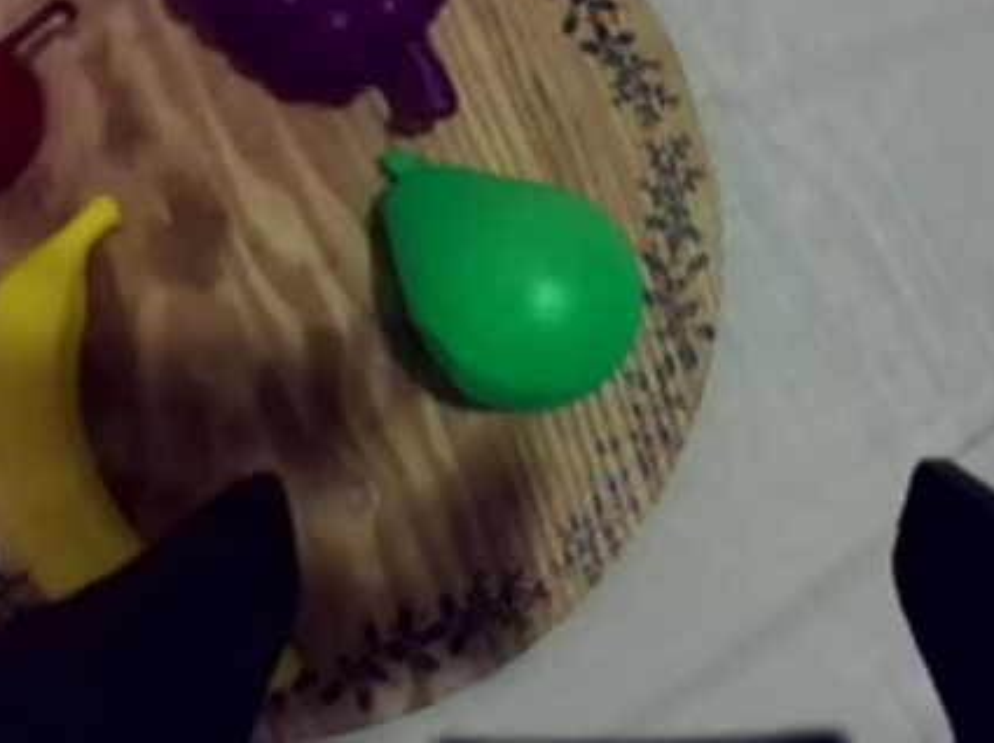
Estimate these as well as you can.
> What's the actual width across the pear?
approximately 7.2 centimeters
